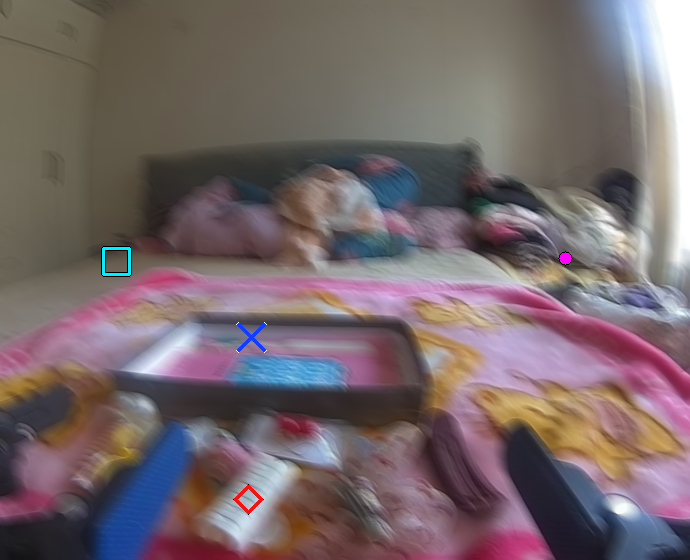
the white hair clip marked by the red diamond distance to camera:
0.6 feet
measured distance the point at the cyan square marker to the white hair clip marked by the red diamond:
5.7 feet
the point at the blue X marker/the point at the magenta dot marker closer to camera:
the point at the blue X marker
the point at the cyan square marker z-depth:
5.2 feet
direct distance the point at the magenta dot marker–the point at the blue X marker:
5.3 feet
